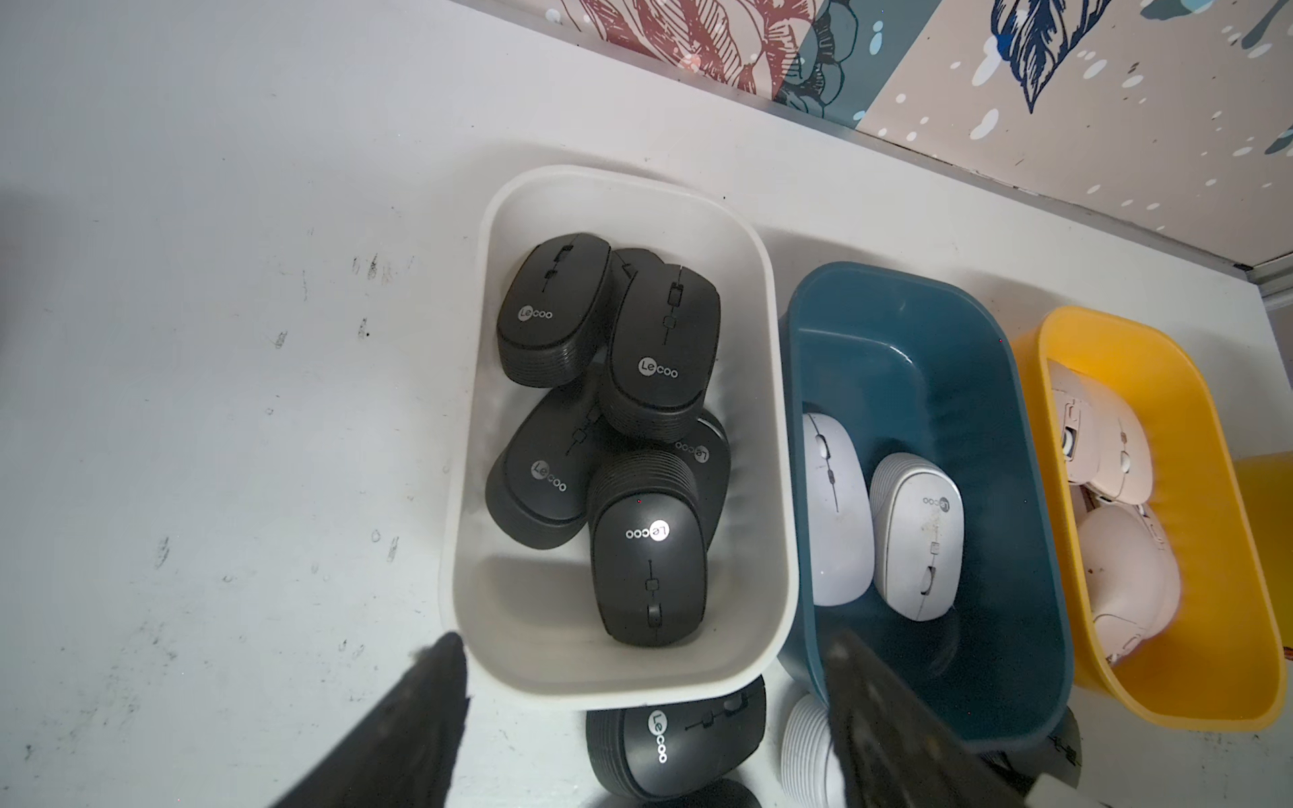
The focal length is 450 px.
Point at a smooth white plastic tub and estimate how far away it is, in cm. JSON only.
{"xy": [518, 604], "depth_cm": 24.2}
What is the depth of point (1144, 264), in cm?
47.5
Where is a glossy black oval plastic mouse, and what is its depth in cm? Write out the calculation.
Pixel: (662, 349)
Edges: (644, 438), (679, 266)
Size in the image = √((679 − 644)² + (438 − 266)²) = 176 px
Real size ≈ 9.6 cm
Depth = focal length × real size / size in the image = 450 × 9.6 / 176 = 24.5 cm
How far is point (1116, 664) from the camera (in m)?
0.30
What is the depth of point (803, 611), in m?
0.22
